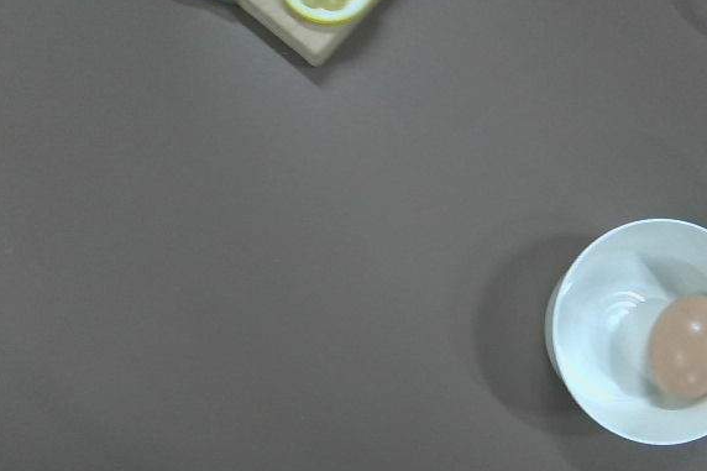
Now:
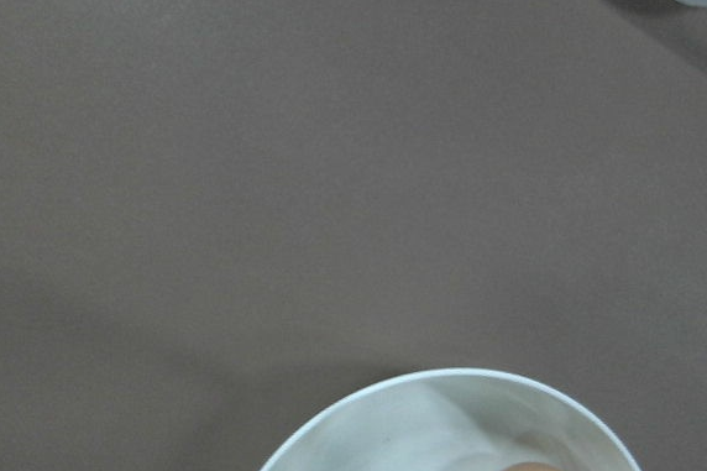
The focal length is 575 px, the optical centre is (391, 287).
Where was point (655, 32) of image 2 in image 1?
out of view
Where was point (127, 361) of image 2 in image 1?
[485, 217]
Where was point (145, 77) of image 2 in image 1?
[517, 80]
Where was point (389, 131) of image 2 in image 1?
[630, 126]
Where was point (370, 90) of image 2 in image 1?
[623, 104]
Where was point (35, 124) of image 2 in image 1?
[462, 93]
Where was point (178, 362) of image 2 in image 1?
[509, 223]
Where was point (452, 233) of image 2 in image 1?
[656, 183]
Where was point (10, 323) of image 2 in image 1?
[433, 187]
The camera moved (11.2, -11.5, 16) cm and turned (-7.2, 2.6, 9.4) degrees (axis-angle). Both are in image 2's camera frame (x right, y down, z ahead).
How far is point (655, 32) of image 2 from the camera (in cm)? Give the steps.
In image 1: out of view, so can't triangulate
Depth ≈ 19.8 cm
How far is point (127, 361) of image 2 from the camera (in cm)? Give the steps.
In image 1: (485, 217)
Lens distortion: small
Without the rotation = (485, 217) rotated by (7.2, -2.6, -9.4) degrees = (442, 130)
Shift in x = 442 - 127 = 315 px
Pixels from centre = 442 - 391 = 51 px
Depth = (focal length · move right - pixels from centre · move ahead) / shift = (575 · 11.2 - 51 · 16) / 315 = (6440 - 816) / 315 = 5624 / 315 = 17.9 cm
